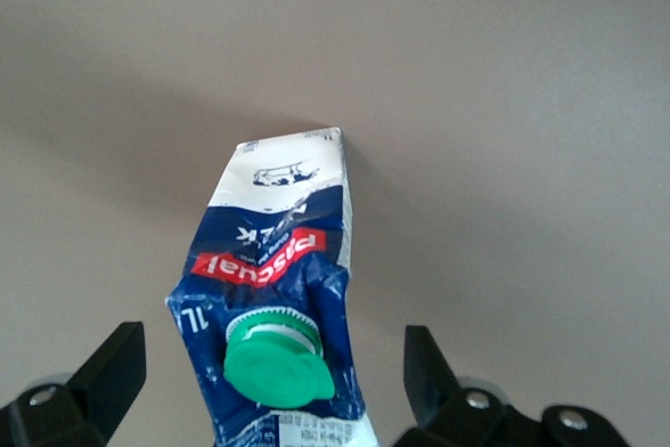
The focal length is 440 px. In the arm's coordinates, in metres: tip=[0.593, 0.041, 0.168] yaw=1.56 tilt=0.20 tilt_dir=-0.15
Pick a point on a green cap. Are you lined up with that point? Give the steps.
Green cap: pixel (277, 362)
Going straight down, the gripper lands at: (279, 335)
Error right in the image ≈ 0.002 m
Error up in the image ≈ 0.014 m, ignoring height (the point only appears below the landing spot because of the viewpoint)
Image right, in the arm's axes = (cos(yaw), sin(yaw)) = (cos(1.56), sin(1.56)) = (0.011, 1.000)
Image up, in the arm's axes = (-sin(yaw), cos(yaw)) = (-1.000, 0.011)
Move = error right × image right + error up × image up = 0.002 × (0.011, 1.000) + 0.014 × (-1.000, 0.011) = (-0.014, 0.002) m
Target = tip + move = (0.593, 0.041) + (-0.014, 0.002) = (0.579, 0.043) m
Length of the move = √((-0.014)² + 0.002²) = 0.014 m
Lined up (within 0.02 m)? 0.014 < 0.02, so yes
